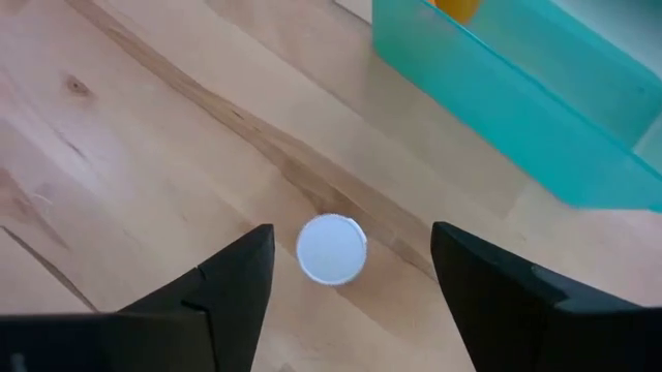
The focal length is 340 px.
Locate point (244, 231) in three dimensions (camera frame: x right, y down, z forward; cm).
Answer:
(-4.6, 2.7, 18.4)

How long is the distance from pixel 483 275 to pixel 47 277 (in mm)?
214

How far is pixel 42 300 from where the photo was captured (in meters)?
0.176

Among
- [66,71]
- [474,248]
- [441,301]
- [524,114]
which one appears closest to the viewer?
[474,248]

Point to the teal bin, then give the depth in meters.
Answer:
(517,114), 0.156 meters

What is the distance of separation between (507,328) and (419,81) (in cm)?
15.7

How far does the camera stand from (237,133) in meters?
0.196

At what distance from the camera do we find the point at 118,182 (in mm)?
189

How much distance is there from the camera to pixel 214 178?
190 mm

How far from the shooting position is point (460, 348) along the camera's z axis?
0.569 feet

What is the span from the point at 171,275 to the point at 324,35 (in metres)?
0.166

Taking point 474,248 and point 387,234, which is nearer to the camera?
point 474,248

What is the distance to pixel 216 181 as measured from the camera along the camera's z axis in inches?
7.49

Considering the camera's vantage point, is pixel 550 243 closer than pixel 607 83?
Yes

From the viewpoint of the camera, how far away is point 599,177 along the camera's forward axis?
5.91 inches

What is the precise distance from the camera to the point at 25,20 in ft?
0.688

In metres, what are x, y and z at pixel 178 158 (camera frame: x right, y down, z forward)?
(-0.086, -0.014, 0.193)

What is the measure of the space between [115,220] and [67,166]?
0.144 feet
